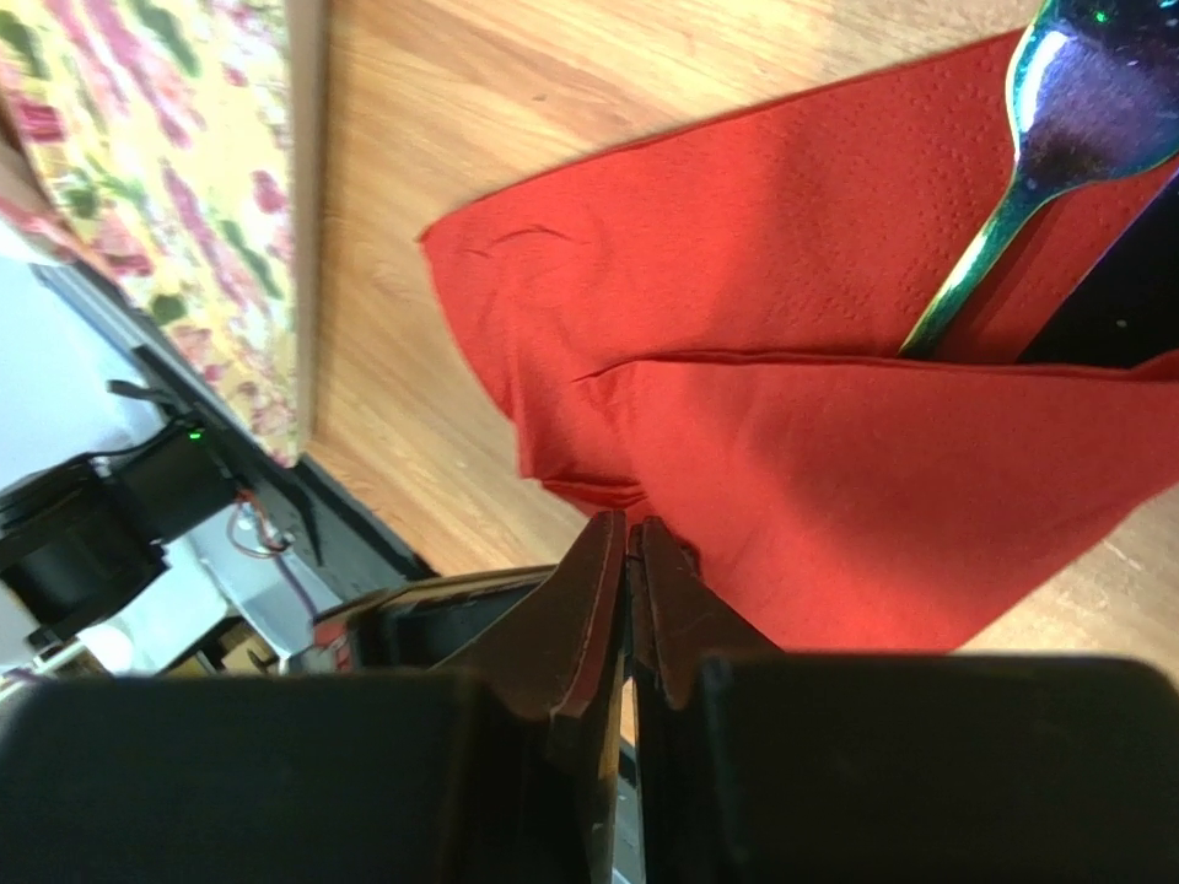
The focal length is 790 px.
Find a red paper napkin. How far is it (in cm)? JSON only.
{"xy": [689, 284], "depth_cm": 16.2}
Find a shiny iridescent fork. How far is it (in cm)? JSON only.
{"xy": [1131, 69], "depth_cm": 9.2}
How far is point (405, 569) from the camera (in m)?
0.430
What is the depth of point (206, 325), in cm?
41.2
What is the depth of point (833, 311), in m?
0.142
